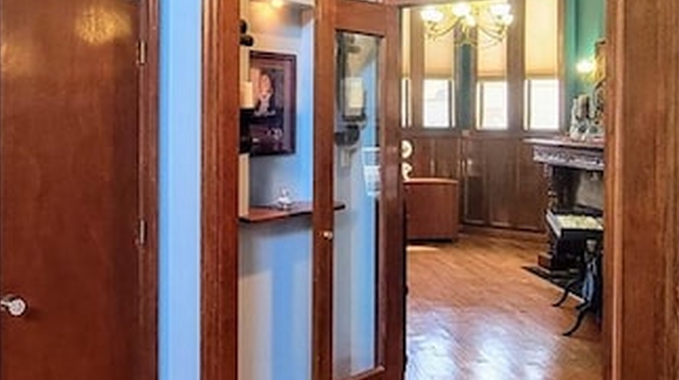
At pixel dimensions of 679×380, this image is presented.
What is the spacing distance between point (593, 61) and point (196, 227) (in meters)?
6.84

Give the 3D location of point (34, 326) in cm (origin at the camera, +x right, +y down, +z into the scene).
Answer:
(-109, 48, 238)

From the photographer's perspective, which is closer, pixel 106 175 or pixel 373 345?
pixel 106 175

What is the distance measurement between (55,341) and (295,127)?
1518 mm

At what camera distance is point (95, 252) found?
256 centimetres

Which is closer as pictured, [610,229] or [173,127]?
[610,229]

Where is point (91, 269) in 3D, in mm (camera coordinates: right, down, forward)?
(-957, 303, 2556)

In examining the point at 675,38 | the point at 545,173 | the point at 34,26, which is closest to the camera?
the point at 675,38

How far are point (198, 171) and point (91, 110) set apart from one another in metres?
0.48

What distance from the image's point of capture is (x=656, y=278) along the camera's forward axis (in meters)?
1.95

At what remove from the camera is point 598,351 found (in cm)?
487

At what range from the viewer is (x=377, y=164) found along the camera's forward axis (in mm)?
3593

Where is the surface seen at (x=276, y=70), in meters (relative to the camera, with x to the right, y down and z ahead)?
(-0.32, -0.59, 3.26)

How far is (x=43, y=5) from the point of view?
228 centimetres

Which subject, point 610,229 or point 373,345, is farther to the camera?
point 373,345

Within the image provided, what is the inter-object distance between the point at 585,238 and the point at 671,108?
3.91m

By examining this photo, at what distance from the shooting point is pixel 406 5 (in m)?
3.67

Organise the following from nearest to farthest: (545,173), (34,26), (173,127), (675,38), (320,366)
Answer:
(675,38) → (34,26) → (173,127) → (320,366) → (545,173)

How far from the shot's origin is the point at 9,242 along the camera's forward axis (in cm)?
227

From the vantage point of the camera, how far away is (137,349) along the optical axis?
277 centimetres

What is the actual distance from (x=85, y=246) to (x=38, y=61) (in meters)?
0.72

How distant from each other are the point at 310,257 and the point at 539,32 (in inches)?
257

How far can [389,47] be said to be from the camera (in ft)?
11.7
